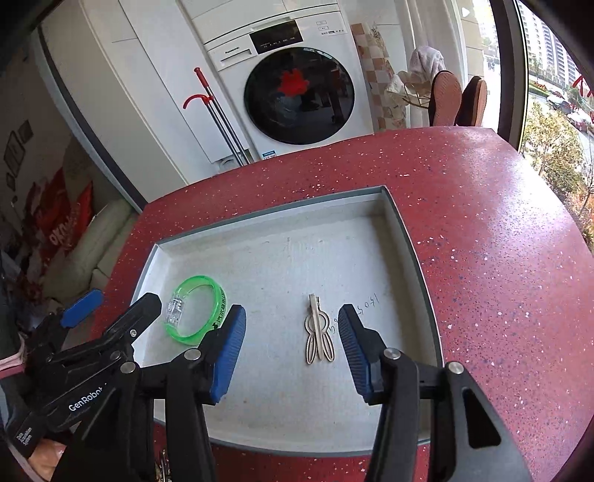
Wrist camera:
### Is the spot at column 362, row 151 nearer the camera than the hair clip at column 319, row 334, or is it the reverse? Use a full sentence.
Of the spot at column 362, row 151 and the hair clip at column 319, row 334, the shallower in depth is the hair clip at column 319, row 334.

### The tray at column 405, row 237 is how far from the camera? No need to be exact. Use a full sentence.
Looking through the camera, the tray at column 405, row 237 is about 16 centimetres away.

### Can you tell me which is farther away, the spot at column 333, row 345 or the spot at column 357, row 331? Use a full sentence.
Between the spot at column 333, row 345 and the spot at column 357, row 331, the one lying at greater depth is the spot at column 333, row 345.

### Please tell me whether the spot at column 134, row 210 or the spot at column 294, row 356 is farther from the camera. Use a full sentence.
Depth comparison of the spot at column 134, row 210 and the spot at column 294, row 356: the farther is the spot at column 134, row 210.

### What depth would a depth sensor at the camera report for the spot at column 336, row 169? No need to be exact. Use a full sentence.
Judging by eye, the spot at column 336, row 169 is 30 centimetres from the camera.

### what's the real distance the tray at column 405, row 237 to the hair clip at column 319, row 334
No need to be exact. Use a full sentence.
The direct distance between the tray at column 405, row 237 and the hair clip at column 319, row 334 works out to 10 centimetres.

